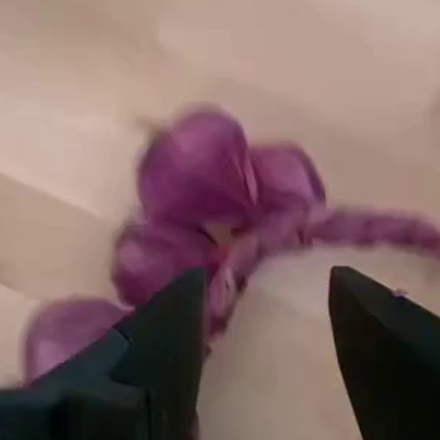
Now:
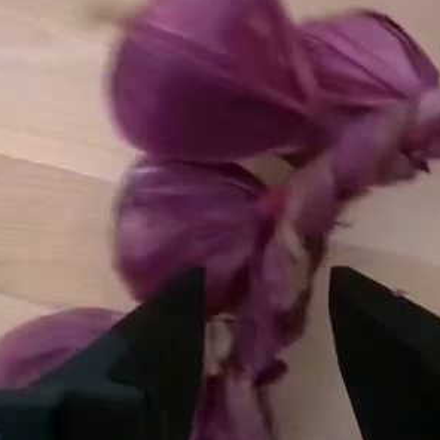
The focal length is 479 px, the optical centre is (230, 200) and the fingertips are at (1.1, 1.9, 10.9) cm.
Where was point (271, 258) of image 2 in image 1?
[214, 284]
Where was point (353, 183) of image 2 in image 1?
[266, 249]
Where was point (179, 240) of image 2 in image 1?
[164, 267]
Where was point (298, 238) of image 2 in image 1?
[232, 276]
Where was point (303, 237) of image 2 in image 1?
[235, 276]
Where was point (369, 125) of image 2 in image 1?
[278, 217]
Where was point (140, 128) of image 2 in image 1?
[153, 195]
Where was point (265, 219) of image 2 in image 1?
[214, 262]
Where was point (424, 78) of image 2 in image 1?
[317, 195]
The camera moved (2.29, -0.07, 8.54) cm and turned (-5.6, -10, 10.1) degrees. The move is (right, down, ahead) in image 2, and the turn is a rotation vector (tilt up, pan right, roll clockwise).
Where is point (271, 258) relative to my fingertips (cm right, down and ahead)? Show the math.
Same point in image 1: (214, 284)
Lens distortion: small
Corrected for the turn = (214, 284) rotated by (5.6, 10, -10.1) degrees = (308, 231)
Disparity in x = 308 − 271 = 37 px
Pixels from centre = 308 − 230 = 78 px
Depth = (focal length × move right − pixels from centre × move ahead) ÷ disparity = (479 × 2.29 − 78 × 8.54) ÷ 37 = (1096.91 − 666.12) ÷ 37 = 430.79 ÷ 37 = 11.6 cm
Right of the camera = (x − centre x) × depth ÷ focal length = (271 − 230) × 11.6 ÷ 479 = 1.0 cm
Down from the camera = (y − centre y) × depth ÷ focal length = (258 − 200) × 11.6 ÷ 479 = 1.4 cm
Offset = (right, down, depth) − fingertips = (1.0, 1.4, 11.6) − (1.1, 1.9, 10.9) = (-0.1, -0.5, 0.7) cm
Would closing now pinch that exact spot? maybe
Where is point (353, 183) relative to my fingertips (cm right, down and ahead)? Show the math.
Same point in image 1: (266, 249)
Lens distortion: small
Corrected for the turn = (266, 249) rotated by (5.6, 10, -10.1) degrees = (356, 188)
Disparity in y = 188 − 183 = 5 px, too small to triangulate
Depth ≈ 12.7 cm
Right of the camera = (x − centre x) × depth ÷ focal length = (353 − 230) × 12.7 ÷ 479 = 3.3 cm
Down from the camera = (y − centre y) × depth ÷ focal length = (183 − 200) × 12.7 ÷ 479 = -0.5 cm
Offset = (right, down, depth) − fingertips = (3.3, -0.5, 12.7) − (1.1, 1.9, 10.9) = (2.2, -2.4, 1.8) cm
Would closing now pinch that exact spot? no
